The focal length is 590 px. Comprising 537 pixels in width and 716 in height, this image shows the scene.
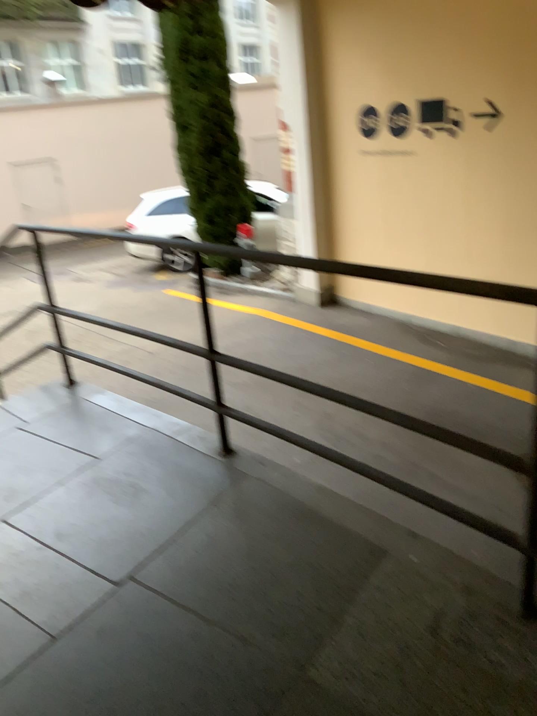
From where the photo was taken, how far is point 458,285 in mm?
1464

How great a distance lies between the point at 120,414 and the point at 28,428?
0.46 meters

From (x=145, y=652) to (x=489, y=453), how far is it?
1096mm

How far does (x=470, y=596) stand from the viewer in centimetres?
174

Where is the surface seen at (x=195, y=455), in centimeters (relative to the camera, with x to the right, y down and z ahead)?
(-31, 46, 260)

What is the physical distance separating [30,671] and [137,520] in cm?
66

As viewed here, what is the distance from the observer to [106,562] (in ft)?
6.66

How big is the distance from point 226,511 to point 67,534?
59cm

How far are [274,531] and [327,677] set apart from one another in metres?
0.62

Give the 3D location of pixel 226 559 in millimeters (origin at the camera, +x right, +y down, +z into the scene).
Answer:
(-137, 702, 1986)

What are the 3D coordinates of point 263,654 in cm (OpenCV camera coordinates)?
(-1, 83, 162)

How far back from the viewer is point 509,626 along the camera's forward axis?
5.33ft

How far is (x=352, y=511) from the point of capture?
7.21ft

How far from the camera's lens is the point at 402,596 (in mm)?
1765

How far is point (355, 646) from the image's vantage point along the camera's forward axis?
63.6 inches

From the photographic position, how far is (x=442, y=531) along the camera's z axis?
3.14 m

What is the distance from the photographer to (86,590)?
75.4 inches
